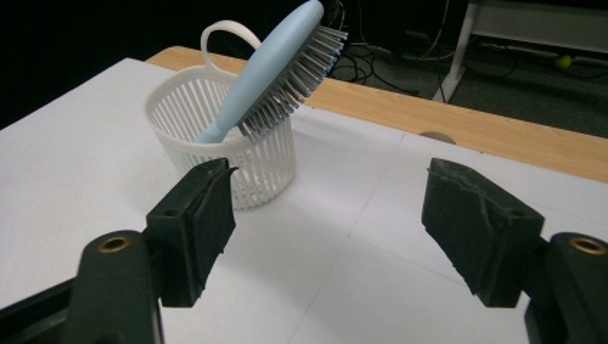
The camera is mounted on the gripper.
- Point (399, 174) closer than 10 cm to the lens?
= No
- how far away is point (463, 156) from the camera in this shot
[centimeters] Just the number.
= 31.7
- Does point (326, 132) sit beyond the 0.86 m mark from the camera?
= No
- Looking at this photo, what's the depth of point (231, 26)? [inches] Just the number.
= 10.1
